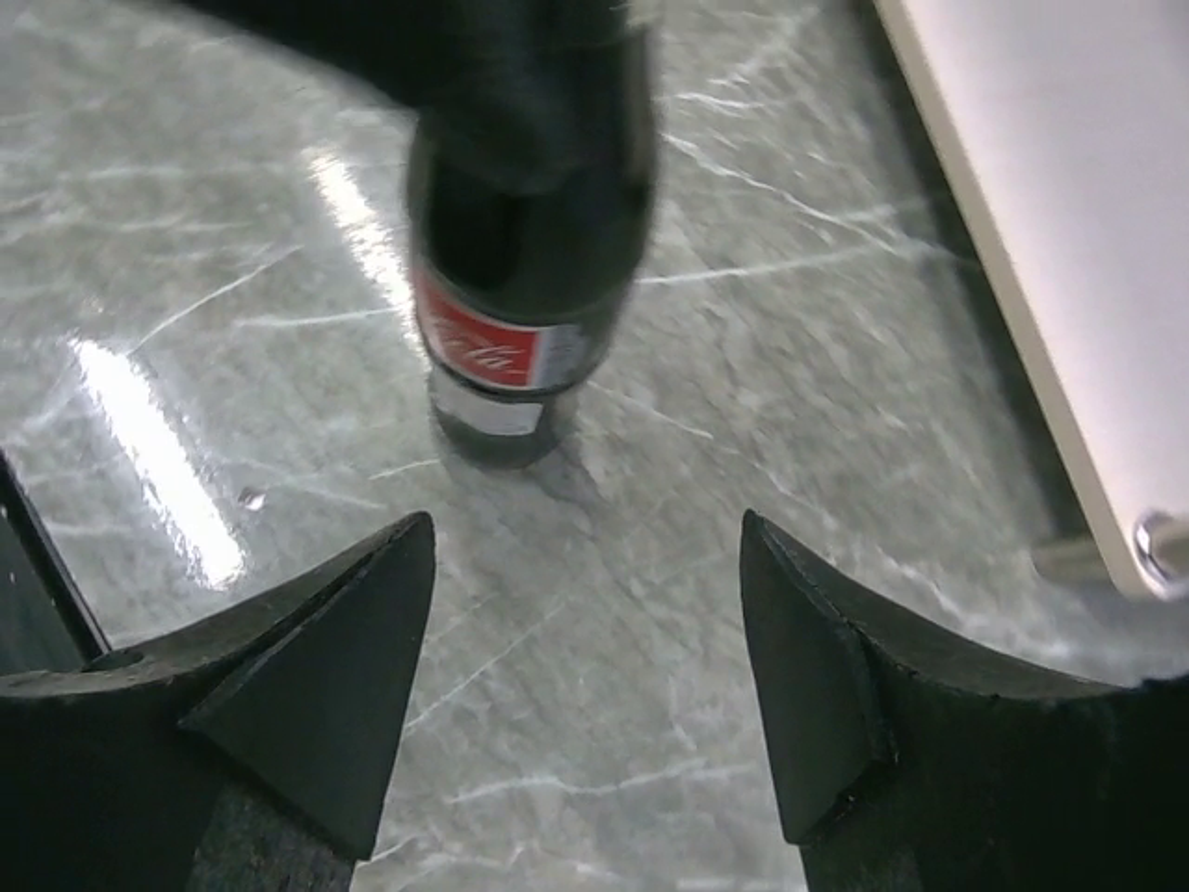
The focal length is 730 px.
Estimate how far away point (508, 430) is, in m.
0.26
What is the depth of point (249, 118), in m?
0.35
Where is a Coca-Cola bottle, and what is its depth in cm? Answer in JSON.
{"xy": [522, 279], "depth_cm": 16.2}
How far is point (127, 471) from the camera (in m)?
0.31
